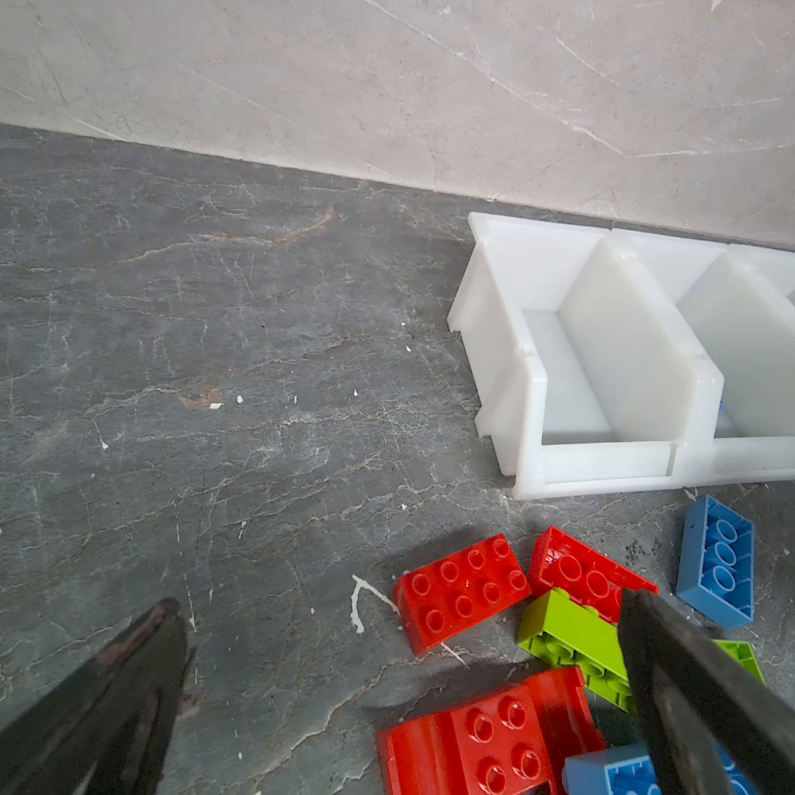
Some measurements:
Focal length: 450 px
Out of the red two-by-four brick near (473,583) and the blue two-by-four studded plastic brick near (716,558), which is closer to where the gripper's fingertips are?
red two-by-four brick
Must the gripper travel right to line up horizontally with the lime green lego near (566,636), which stays where it is?
Yes.
Determine whether a 10 cm forward translation of the gripper leaves the fingertips short of the point level with the lime green lego near (566,636).
No.
